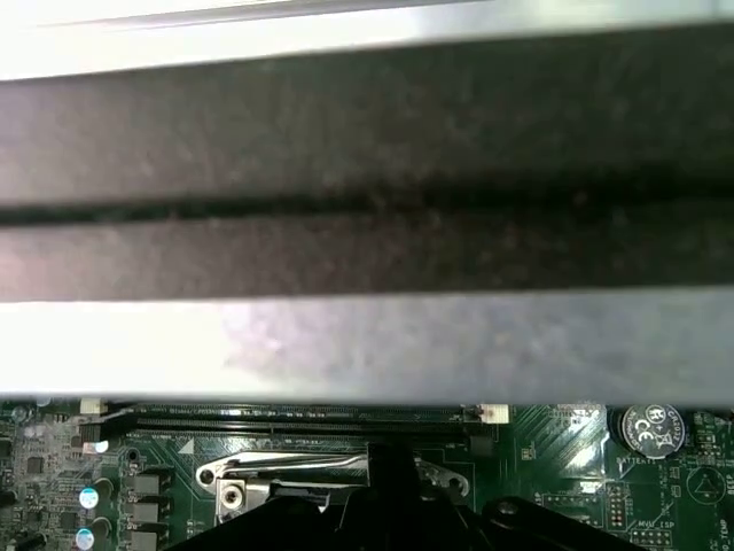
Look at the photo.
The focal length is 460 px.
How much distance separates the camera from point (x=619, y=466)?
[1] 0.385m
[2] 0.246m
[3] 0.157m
[3]
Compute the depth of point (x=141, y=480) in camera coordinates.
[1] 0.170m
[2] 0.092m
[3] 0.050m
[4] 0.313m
[1]
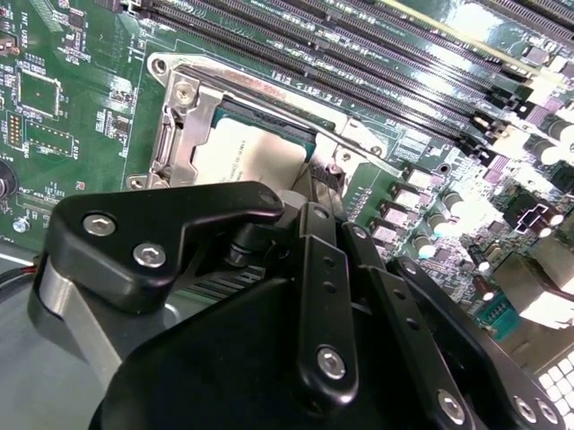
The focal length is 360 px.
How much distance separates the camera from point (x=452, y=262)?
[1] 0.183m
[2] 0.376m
[1]
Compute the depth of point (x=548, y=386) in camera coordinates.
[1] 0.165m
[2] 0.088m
[1]
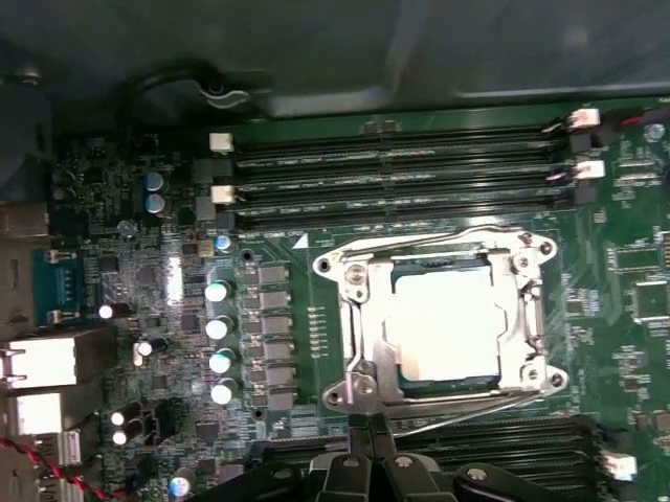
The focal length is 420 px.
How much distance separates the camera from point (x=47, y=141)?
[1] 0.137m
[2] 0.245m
[1]
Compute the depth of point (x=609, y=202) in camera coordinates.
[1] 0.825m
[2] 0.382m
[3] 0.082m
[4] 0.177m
[4]
